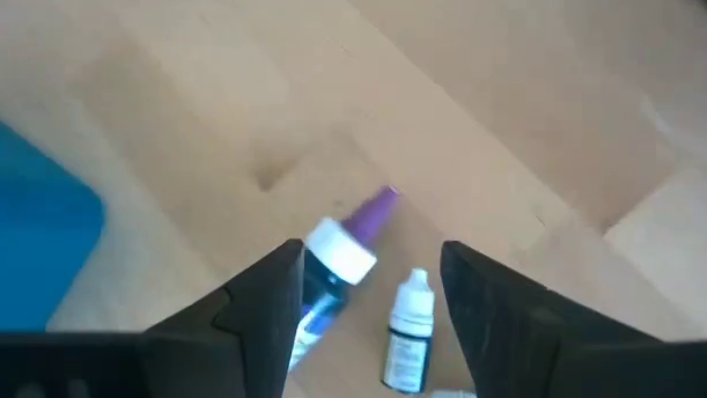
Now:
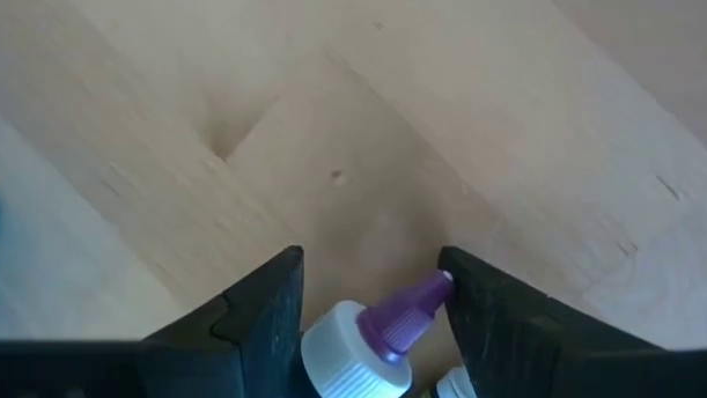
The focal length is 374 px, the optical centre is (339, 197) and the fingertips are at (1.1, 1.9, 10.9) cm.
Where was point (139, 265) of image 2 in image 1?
[201, 265]
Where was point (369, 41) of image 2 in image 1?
[362, 124]
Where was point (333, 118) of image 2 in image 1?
[338, 169]
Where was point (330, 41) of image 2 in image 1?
[339, 123]
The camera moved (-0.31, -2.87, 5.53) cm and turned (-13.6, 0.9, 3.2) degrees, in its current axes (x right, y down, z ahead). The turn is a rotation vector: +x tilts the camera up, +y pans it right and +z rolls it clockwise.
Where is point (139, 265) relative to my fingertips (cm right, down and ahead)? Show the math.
Same point in image 1: (201, 265)
Lens distortion: small
Without the rotation = (201, 265) rotated by (13.6, -0.9, -3.2) degrees = (198, 183)
Disparity in y = 183 - 265 = -82 px
Pixels from centre = 183 - 197 = -14 px
Depth = (focal length * move down - pixels from centre * move ahead) / disparity = (374 * (-2.87) - (-14) * 5.53) / (-82) = (-1073.38 - (-77.42)) / (-82) = -995.96 / (-82) = 12.1 cm
Right of the camera = (x - centre x) * depth / focal length = (139 - 339) * 12.1 / 374 = -6.5 cm
Down from the camera = (y - centre y) * depth / focal length = (265 - 197) * 12.1 / 374 = 2.2 cm
Offset = (right, down, depth) - fingertips = (-6.5, 2.2, 12.1) - (1.1, 1.9, 10.9) = (-7.6, 0.3, 1.2) cm
Between the fingers? no
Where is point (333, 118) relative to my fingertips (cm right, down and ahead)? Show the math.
Same point in image 1: (338, 169)
Lens distortion: small
Without the rotation = (338, 169) rotated by (13.6, -0.9, -3.2) degrees = (328, 77)
Disparity in y = 77 - 118 = -41 px
Pixels from centre = 77 - 197 = -120 px
Depth = (focal length * move down - pixels from centre * move ahead) / disparity = (374 * (-2.87) - (-120) * 5.53) / (-41) = (-1073.38 - (-663.6)) / (-41) = -409.78 / (-41) = 10.0 cm
Right of the camera = (x - centre x) * depth / focal length = (333 - 339) * 10.0 / 374 = -0.2 cm
Down from the camera = (y - centre y) * depth / focal length = (118 - 197) * 10.0 / 374 = -2.1 cm
Offset = (right, down, depth) - fingertips = (-0.2, -2.1, 10.0) - (1.1, 1.9, 10.9) = (-1.3, -4.0, -0.9) cm
Between the fingers? no
